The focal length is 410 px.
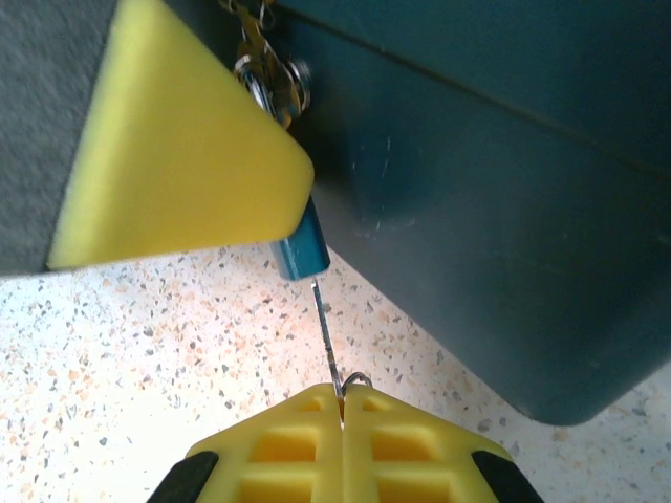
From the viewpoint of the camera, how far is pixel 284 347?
0.144 meters

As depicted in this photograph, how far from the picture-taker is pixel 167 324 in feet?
0.518

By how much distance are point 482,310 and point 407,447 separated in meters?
0.028

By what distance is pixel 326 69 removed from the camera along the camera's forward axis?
0.070 metres

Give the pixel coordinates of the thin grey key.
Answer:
[324, 336]

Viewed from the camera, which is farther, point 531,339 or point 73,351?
point 73,351

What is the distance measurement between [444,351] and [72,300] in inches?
6.00

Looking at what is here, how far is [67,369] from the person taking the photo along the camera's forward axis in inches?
6.24

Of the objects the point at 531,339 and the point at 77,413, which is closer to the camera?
the point at 531,339

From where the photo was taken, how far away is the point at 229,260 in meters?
0.165

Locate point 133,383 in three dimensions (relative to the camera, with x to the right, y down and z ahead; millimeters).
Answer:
(-75, 47, 150)

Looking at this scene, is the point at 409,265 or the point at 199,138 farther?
the point at 409,265

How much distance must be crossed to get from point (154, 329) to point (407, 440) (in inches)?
4.70

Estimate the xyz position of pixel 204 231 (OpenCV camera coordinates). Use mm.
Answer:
(-19, -4, 60)

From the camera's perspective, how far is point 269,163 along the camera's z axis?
66mm

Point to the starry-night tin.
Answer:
[472,189]

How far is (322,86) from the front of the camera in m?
0.073

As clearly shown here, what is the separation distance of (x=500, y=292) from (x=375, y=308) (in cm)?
8.0

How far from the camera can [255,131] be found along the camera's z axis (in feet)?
0.201
